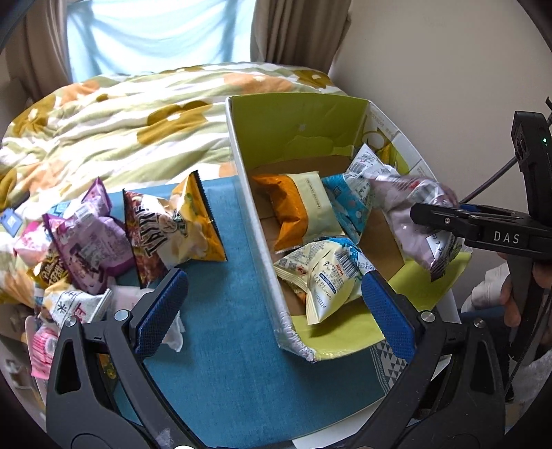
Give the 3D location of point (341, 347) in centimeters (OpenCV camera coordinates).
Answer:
(4.6, 9.6, 12.4)

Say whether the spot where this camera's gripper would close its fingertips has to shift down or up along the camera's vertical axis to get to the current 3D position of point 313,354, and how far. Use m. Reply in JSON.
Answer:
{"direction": "down", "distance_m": 0.056}

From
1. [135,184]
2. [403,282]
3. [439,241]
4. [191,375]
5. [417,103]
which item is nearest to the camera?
[439,241]

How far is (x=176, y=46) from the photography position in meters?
0.871

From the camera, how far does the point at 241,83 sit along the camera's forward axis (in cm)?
73.2

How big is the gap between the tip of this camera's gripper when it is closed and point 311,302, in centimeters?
7.8

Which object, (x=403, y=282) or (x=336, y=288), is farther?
(x=403, y=282)

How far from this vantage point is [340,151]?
375 mm

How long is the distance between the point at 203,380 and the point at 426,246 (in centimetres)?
27.0

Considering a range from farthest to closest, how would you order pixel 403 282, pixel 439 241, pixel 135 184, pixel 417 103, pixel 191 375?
pixel 417 103 > pixel 135 184 > pixel 403 282 > pixel 191 375 > pixel 439 241

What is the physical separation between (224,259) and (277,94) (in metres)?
0.229

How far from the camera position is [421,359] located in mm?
44

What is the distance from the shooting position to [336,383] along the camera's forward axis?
0.194 metres

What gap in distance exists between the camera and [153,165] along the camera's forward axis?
501 mm

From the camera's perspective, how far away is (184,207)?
0.213 m

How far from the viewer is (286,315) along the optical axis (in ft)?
0.402

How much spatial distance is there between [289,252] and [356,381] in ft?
0.658

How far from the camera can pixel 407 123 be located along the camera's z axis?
728mm

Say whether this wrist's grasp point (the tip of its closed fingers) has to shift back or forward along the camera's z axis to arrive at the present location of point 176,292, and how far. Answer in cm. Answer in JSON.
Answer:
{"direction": "back", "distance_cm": 4.0}

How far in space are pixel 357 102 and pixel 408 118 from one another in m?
0.635

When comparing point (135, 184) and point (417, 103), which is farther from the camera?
point (417, 103)

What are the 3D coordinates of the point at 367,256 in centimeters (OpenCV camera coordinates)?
(13.2, 6.5, 28.5)

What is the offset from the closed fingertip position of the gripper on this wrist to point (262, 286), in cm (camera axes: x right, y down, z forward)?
(-1.8, 5.5, 11.7)

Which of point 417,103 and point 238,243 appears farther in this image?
point 417,103

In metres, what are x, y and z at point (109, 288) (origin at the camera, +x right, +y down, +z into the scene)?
(-0.188, 0.086, 0.172)

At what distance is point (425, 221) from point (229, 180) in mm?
278

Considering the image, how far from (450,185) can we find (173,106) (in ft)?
3.477
